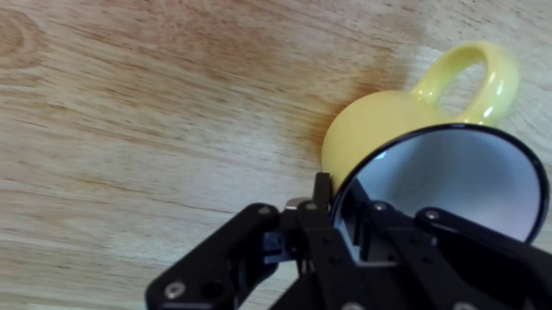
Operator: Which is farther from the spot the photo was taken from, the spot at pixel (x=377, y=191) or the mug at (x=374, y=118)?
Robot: The spot at pixel (x=377, y=191)
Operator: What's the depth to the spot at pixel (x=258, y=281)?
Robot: ~11.9 centimeters
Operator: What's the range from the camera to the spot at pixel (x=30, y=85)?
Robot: ~17.8 centimeters
